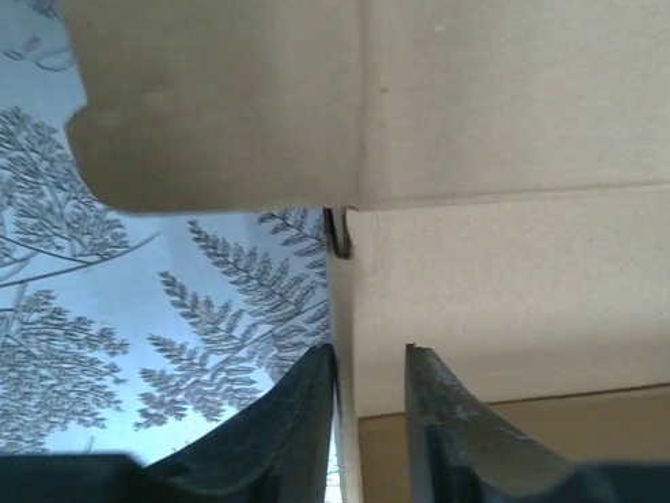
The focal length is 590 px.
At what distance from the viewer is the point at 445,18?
0.091 meters

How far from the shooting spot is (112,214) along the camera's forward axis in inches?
6.75

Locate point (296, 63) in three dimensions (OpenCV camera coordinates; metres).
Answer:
(-0.006, -0.029, 0.093)

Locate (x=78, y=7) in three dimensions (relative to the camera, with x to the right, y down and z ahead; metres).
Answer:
(-0.037, -0.035, 0.089)

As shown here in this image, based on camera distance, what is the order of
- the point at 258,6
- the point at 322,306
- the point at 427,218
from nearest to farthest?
the point at 258,6, the point at 427,218, the point at 322,306

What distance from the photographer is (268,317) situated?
0.189 meters

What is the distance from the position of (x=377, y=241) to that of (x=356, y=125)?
0.079 m

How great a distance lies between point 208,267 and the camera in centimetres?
18.1

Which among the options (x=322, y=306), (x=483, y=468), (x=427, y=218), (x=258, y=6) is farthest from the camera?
(x=322, y=306)

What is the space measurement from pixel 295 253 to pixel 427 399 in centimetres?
9.1

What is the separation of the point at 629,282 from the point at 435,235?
0.235ft

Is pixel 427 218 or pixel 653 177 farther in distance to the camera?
pixel 427 218

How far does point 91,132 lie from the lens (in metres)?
0.096

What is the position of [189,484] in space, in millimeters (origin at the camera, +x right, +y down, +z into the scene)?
(-16, 26, 64)

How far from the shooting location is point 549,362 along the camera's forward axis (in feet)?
0.661

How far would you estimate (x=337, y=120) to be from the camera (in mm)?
97

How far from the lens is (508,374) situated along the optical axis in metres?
0.202

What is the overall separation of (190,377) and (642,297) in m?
0.154

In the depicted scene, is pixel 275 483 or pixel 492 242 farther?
pixel 492 242

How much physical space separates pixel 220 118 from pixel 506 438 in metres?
0.066

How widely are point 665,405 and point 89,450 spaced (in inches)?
7.98

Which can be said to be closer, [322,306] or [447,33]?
[447,33]

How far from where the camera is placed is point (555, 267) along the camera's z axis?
0.183 meters
